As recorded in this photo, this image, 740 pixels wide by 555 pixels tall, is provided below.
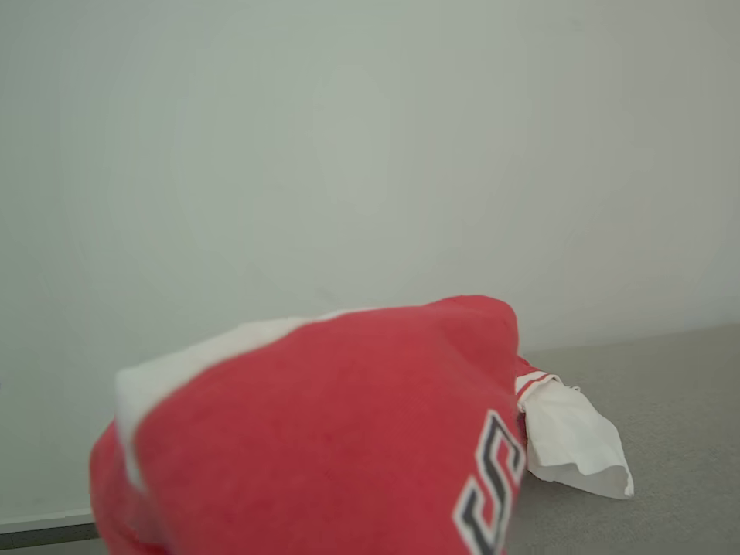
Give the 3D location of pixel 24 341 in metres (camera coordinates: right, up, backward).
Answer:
(-0.541, -0.099, -0.580)

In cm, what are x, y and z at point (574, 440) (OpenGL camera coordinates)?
(15.3, -12.3, -26.6)

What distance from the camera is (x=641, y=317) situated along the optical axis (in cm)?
72.3

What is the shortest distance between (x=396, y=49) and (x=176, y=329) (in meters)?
0.55

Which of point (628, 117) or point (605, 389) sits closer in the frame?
point (605, 389)

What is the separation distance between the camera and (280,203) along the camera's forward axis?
594 mm

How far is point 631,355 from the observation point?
50.5 cm

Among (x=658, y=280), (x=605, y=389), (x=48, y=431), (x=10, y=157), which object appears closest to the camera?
(x=605, y=389)

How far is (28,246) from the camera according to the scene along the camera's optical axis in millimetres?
554

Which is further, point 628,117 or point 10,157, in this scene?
point 628,117

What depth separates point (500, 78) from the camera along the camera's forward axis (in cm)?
59.4

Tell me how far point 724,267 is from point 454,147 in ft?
2.07

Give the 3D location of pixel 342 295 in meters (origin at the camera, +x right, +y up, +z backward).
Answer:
(-0.049, -0.032, -0.639)

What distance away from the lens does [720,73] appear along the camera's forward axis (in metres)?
0.63

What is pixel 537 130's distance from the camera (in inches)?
24.33

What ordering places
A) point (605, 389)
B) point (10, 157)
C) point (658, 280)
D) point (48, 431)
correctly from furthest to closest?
1. point (658, 280)
2. point (48, 431)
3. point (10, 157)
4. point (605, 389)

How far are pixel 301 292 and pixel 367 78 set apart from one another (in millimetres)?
340

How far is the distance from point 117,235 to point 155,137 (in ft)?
0.50

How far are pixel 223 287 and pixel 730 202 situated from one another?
37.53 inches

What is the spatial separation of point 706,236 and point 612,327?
253mm

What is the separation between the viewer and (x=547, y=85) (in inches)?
23.79

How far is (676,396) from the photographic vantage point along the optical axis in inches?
15.55

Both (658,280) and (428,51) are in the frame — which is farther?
(658,280)
